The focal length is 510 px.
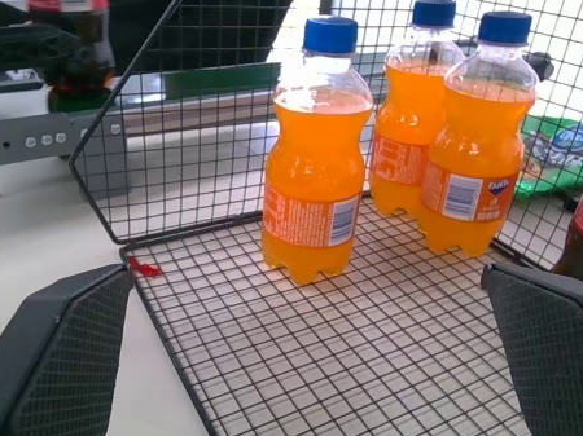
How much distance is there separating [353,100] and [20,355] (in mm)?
254

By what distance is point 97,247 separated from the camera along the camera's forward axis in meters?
0.36

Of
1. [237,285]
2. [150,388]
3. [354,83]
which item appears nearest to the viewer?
[150,388]

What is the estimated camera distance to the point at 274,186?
0.32 meters

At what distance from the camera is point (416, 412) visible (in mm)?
258

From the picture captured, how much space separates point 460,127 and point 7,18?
33.0 centimetres

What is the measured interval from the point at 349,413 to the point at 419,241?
0.597 feet

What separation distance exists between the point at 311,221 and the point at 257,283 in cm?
6.2

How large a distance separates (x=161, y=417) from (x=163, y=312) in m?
0.08

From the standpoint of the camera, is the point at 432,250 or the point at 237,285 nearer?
the point at 237,285

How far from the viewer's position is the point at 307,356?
286mm

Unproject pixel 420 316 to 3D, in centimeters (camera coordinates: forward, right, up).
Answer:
(32.4, 8.1, -6.2)

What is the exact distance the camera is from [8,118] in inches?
14.47

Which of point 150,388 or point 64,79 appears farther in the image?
point 64,79

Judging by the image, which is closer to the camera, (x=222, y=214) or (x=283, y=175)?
(x=283, y=175)

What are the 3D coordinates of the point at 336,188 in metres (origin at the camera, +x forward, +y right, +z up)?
(0.305, 0.026, 0.017)

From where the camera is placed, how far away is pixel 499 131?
0.34 metres

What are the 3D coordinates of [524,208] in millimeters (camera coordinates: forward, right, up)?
(453, 199, 7)

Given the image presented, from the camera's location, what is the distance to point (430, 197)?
37.1 cm

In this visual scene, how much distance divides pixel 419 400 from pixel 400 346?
1.58 inches

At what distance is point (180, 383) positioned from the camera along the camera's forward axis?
0.855ft

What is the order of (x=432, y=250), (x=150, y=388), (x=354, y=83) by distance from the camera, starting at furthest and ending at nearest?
(x=432, y=250) > (x=354, y=83) > (x=150, y=388)

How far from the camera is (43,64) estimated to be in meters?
0.37
